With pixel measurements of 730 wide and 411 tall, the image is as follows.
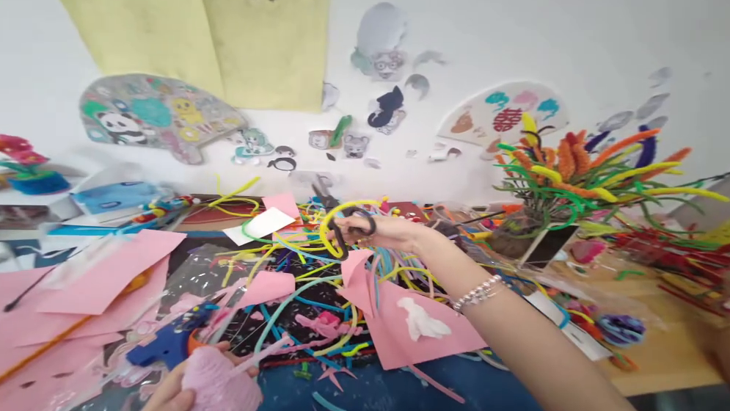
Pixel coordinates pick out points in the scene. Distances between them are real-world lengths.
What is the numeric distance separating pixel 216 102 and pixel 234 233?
359 millimetres

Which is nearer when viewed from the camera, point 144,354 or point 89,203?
point 144,354

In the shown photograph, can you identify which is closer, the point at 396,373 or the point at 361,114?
the point at 396,373

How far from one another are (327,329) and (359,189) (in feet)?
1.573

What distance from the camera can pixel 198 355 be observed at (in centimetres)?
15.5

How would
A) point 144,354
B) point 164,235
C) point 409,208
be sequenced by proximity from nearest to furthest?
1. point 144,354
2. point 164,235
3. point 409,208

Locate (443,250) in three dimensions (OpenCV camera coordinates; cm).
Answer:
(9.1, 7.1, 27.7)

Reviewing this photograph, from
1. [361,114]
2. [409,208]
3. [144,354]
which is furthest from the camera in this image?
[409,208]

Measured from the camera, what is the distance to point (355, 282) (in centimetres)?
38.7

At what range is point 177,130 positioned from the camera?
0.492m

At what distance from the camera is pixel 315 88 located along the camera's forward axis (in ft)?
1.606

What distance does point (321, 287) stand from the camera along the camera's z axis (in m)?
0.388

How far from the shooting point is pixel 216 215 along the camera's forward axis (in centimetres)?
54.3

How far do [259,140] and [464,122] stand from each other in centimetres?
49.7

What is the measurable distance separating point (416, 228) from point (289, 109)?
0.442 m

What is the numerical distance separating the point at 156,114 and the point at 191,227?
12.58 inches

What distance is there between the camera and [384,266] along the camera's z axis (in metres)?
0.429

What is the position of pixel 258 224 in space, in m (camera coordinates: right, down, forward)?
(-0.240, 0.057, 0.499)

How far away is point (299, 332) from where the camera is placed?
1.021 feet

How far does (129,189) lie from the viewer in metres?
0.481

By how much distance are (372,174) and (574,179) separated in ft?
1.350

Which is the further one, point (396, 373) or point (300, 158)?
point (300, 158)

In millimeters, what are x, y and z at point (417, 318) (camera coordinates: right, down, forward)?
(74, 212, 323)
